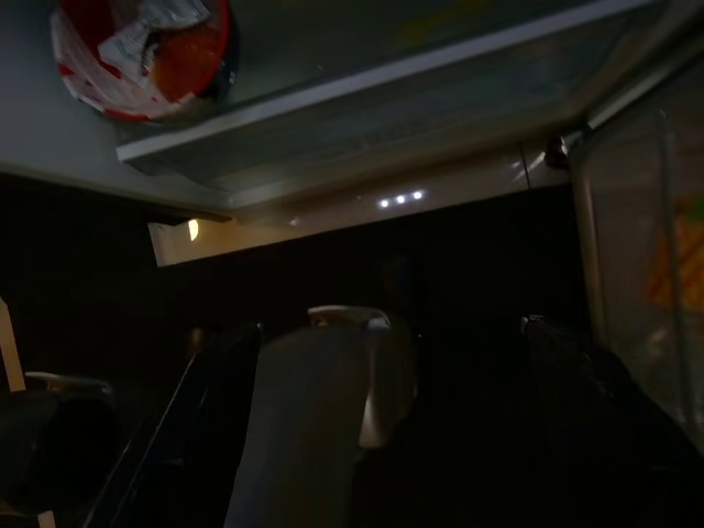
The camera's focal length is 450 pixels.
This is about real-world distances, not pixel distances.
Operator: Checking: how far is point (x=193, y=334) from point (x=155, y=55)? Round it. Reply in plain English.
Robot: The actual distance between point (x=193, y=334) and point (x=155, y=55) is close to 49 cm.
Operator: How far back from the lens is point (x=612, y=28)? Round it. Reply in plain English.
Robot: The distance between the camera and point (x=612, y=28) comes out to 34 cm.
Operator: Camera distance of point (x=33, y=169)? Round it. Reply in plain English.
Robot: From the viewpoint of this photo, point (x=33, y=169) is 30 cm away.
